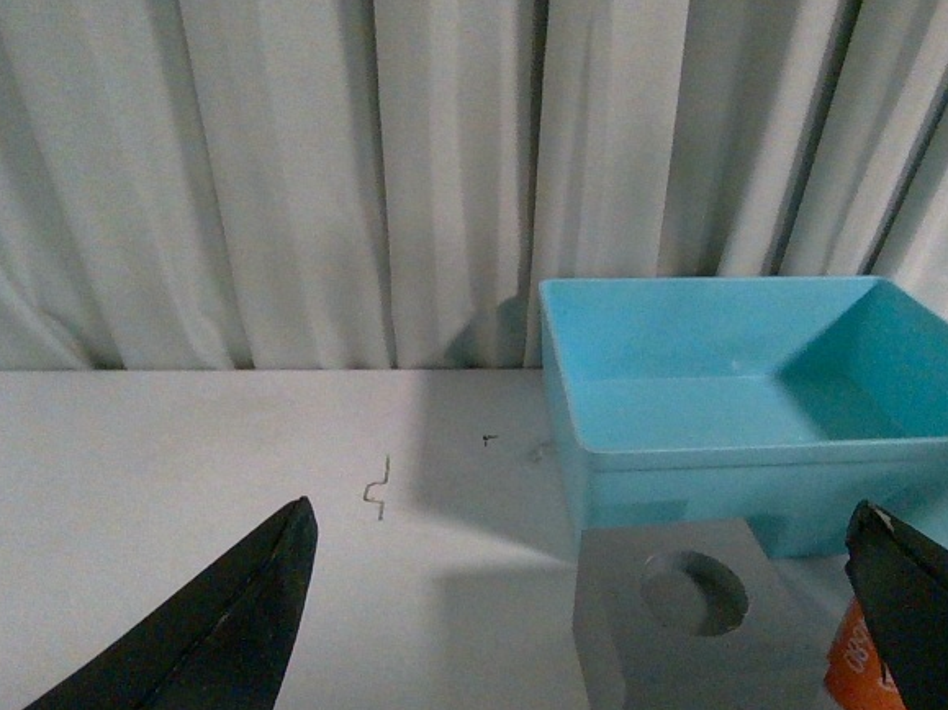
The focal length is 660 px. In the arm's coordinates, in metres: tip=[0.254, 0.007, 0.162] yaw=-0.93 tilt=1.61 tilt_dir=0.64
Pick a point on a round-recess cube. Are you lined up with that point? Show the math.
Round-recess cube: pixel (681, 656)
Spot straight below the gripper: below the picture
Gap right in the picture ≈ 0.072 m
Gap up in the picture ≈ 0.110 m
Picture right, in the arm's axes = (cos(yaw), sin(yaw)) = (cos(-0.93), sin(-0.93)) = (0.598, -0.802)
Picture up, in the arm's axes = (-sin(yaw), cos(yaw)) = (0.802, 0.598)
Move = gap right × picture right + gap up × picture up = 0.072 × (0.598, -0.802) + 0.110 × (0.802, 0.598) = (0.131, 0.008) m
Target = tip + move = (0.254, 0.007) + (0.131, 0.008) = (0.385, 0.015) m
Length of the move = √(0.131² + 0.008²) = 0.131 m
Lined up (within 0.02 m)? 0.131 ≥ 0.02, so no
